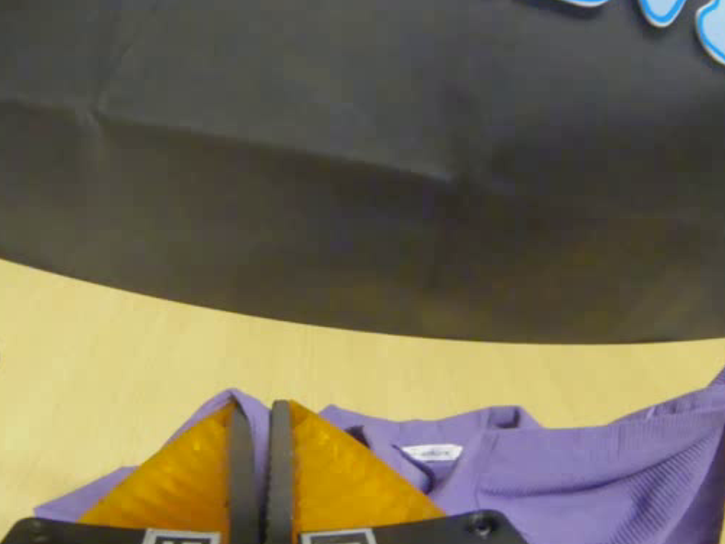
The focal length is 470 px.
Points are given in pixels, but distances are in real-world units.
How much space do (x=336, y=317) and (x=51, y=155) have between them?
1.062 feet

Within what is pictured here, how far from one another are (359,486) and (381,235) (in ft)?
0.998

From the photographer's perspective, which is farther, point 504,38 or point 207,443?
point 504,38

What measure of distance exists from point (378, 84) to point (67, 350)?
35.2cm

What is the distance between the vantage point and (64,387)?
295 mm

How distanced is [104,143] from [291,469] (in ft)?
1.173

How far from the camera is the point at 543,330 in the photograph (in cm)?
47.5

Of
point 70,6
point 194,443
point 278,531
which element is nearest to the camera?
point 278,531

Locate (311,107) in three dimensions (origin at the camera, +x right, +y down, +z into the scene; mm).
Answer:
(-36, -142, 332)

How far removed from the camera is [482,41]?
0.308 m

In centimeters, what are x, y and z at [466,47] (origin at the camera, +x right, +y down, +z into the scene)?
(8.9, -18.8, 31.0)

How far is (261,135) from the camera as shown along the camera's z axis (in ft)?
1.119

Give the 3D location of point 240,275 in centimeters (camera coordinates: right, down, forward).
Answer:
(-11.0, 0.5, 41.1)

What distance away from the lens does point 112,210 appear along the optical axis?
37.3 cm

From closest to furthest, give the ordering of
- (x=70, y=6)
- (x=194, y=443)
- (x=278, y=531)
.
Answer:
(x=278, y=531) → (x=194, y=443) → (x=70, y=6)

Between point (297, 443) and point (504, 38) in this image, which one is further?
point (504, 38)

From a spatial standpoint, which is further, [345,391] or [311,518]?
[345,391]

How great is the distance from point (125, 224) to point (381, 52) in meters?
0.284

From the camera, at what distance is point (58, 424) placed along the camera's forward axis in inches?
10.40

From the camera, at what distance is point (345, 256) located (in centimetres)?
40.3

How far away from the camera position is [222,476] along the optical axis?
0.101 m

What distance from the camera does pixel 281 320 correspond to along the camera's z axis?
443 mm

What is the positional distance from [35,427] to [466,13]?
0.473 metres
